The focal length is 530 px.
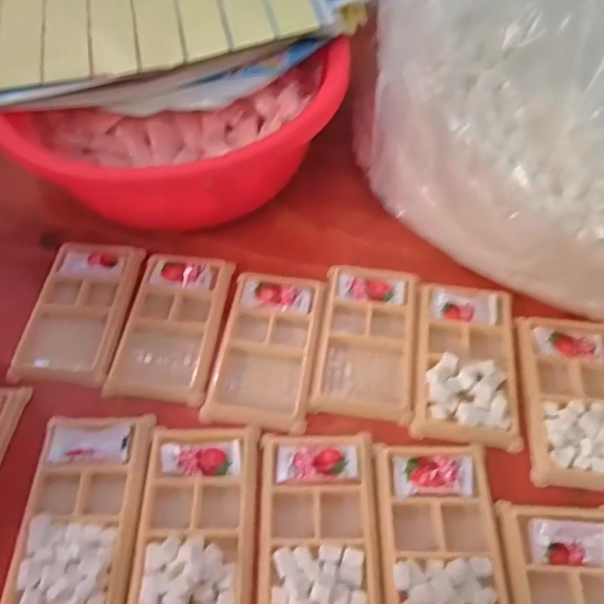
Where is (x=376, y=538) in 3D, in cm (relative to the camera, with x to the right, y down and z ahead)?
(5.0, 15.7, 35.2)

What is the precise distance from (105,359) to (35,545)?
0.453 feet

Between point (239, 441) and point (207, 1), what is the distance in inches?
15.37

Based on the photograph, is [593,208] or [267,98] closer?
[593,208]

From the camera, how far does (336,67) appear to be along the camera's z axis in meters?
0.46

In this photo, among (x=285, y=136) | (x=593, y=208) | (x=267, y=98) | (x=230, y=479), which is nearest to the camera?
(x=593, y=208)

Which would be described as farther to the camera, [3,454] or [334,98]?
[334,98]

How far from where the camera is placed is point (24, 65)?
44.4 centimetres

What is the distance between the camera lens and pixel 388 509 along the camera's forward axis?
1.179 ft

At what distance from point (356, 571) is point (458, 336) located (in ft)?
0.65

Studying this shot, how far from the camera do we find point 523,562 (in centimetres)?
33.9

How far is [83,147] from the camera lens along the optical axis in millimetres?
472

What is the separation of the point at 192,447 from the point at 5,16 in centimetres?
41.2

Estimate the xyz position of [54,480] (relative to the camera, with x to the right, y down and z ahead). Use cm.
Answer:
(-17.4, 12.5, 37.3)

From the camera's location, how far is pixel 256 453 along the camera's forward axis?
387mm

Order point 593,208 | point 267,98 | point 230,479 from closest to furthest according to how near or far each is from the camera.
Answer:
point 593,208 → point 230,479 → point 267,98

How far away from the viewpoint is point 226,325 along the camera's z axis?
44.8 centimetres

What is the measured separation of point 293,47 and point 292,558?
406 millimetres

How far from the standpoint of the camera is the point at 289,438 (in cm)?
39.3

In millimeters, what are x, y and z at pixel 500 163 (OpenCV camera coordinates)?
(135, -94, 360)

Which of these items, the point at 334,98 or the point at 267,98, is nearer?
the point at 334,98

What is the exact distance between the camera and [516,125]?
365 mm

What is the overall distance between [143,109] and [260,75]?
106 mm
